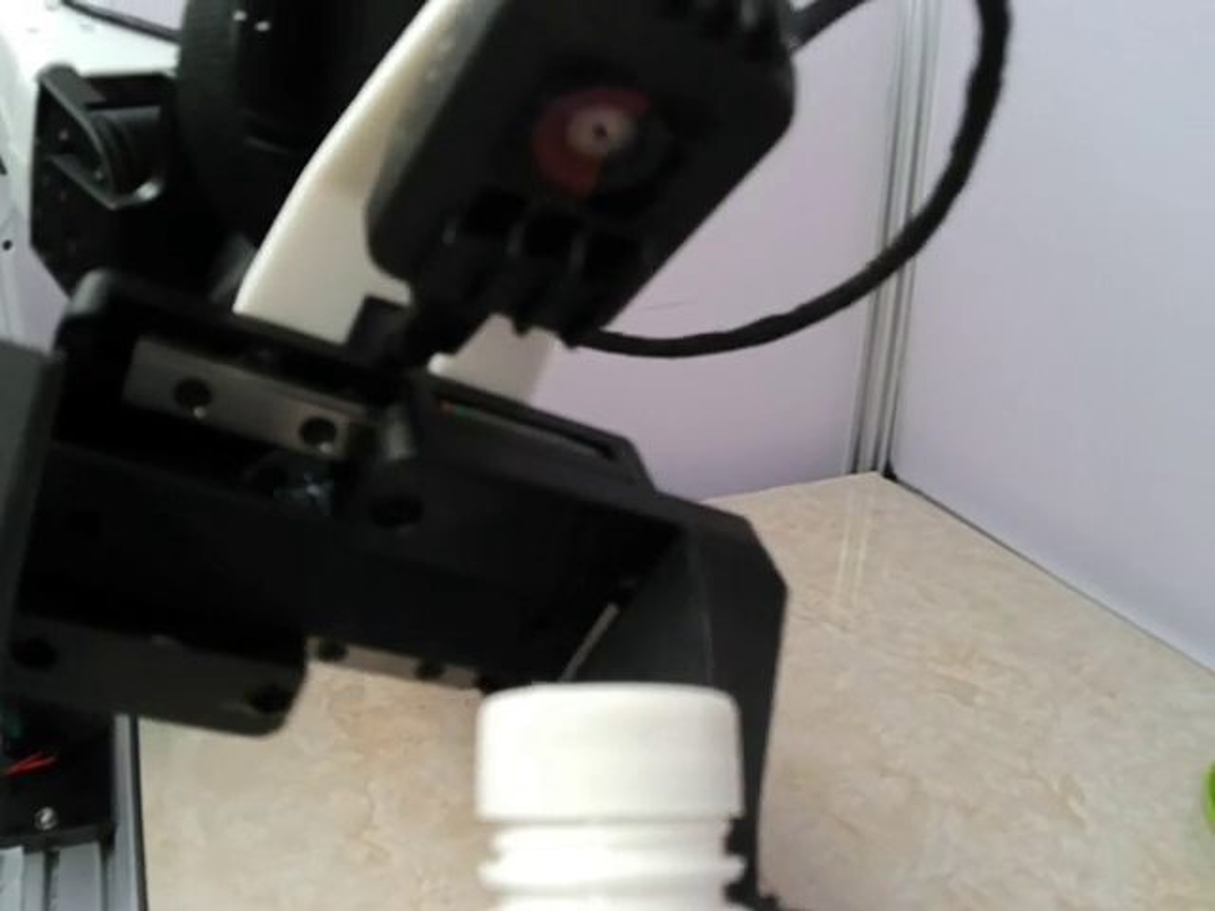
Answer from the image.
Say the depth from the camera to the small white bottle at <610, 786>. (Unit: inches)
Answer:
3.1 in
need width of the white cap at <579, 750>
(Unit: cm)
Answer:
1.1 cm
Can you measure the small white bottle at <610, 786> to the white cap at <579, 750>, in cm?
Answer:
0.4 cm
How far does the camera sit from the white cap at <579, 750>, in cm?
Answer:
8.1 cm
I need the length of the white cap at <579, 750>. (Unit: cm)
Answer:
2.4 cm
